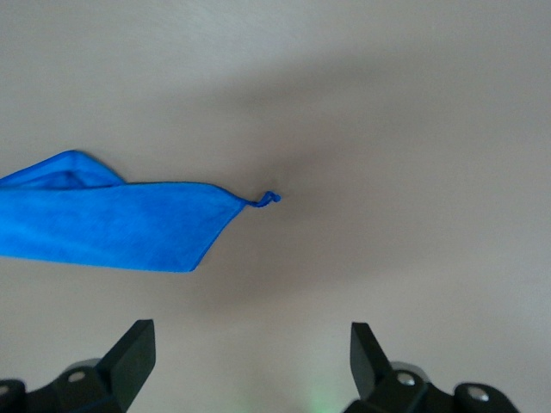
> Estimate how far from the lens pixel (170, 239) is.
37.5 centimeters
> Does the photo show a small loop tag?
Yes
